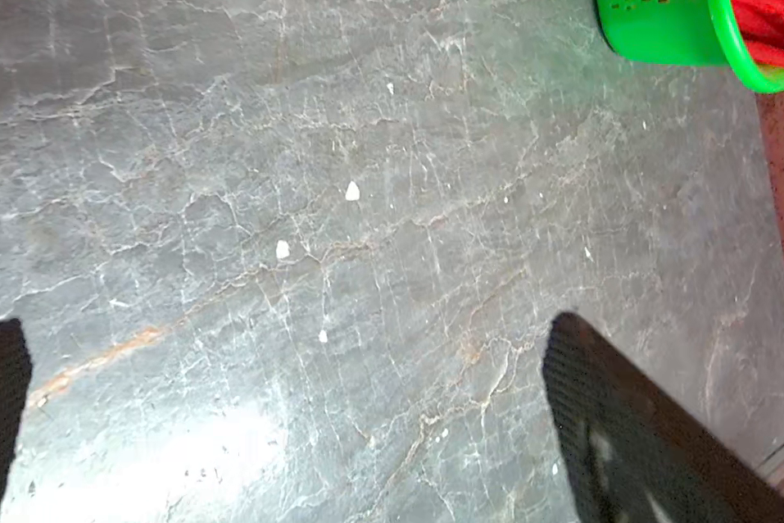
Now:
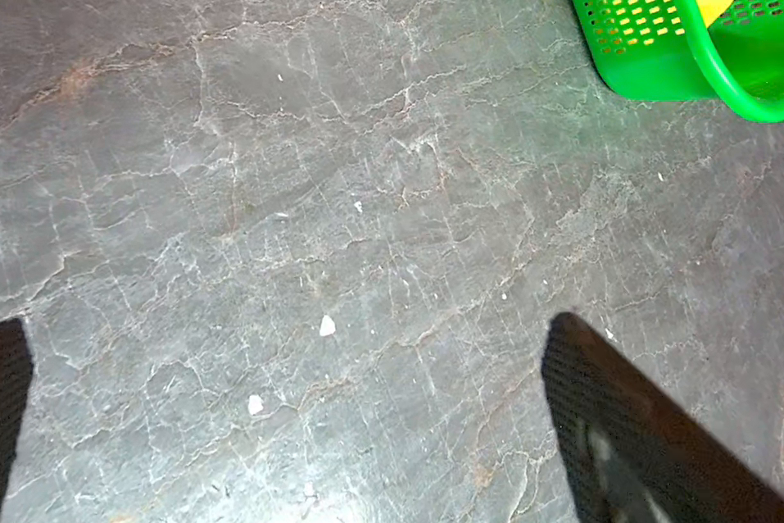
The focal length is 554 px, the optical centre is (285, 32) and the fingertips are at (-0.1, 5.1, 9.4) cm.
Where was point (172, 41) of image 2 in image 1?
out of view
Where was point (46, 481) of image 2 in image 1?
[83, 282]
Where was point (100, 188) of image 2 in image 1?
[155, 10]
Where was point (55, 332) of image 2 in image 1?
[101, 141]
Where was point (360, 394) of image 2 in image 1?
[375, 260]
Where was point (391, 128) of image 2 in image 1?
[425, 22]
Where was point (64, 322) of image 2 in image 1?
[111, 133]
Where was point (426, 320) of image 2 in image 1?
[438, 206]
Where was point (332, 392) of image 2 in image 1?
[351, 253]
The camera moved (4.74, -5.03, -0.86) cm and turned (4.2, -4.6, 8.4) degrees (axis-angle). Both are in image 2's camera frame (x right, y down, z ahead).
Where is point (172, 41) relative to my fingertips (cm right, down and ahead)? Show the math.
Same point in image 1: out of view, so can't triangulate
Estimated depth ~ 28.9 cm
Right of the camera = (x - centre x) * depth / focal length = (172 - 285) * 28.9 / 554 = -5.9 cm
Down from the camera = (y - centre y) * depth / focal length = (41 - 32) * 28.9 / 554 = 0.5 cm
Offset = (right, down, depth) - fingertips = (-5.9, 0.5, 28.9) - (-0.1, 5.1, 9.4) = (-5.8, -4.6, 19.5) cm
Would closing now pinch that exact spot? no
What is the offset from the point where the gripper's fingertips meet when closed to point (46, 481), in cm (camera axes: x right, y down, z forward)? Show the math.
Same point in image 1: (83, 282)
Lens distortion: small, but non-square pixels can throw off triangulation
Estimated depth ~ 21.1 cm
Right of the camera ~ -9.1 cm
Down from the camera ~ 16.1 cm
Offset = (right, down, depth) - fingertips = (-9.1, 16.1, 21.1) - (-0.1, 5.1, 9.4) = (-9.0, 11.0, 11.7) cm
Would closing now pinch that exact spot? no
